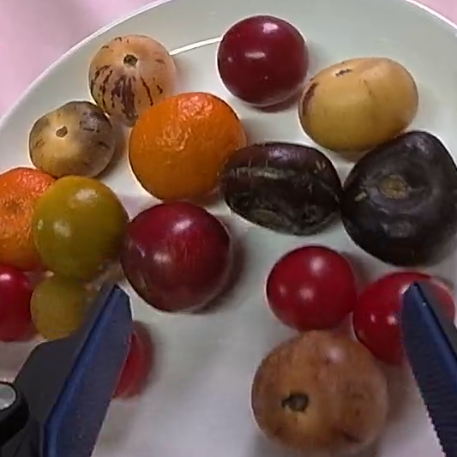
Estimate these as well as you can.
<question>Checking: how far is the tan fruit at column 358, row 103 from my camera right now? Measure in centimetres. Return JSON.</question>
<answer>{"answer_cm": 18.8}</answer>
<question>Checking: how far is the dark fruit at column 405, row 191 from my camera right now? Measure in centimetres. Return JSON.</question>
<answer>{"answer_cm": 17.7}</answer>
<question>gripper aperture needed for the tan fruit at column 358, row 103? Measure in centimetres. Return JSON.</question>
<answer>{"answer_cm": 4.5}</answer>
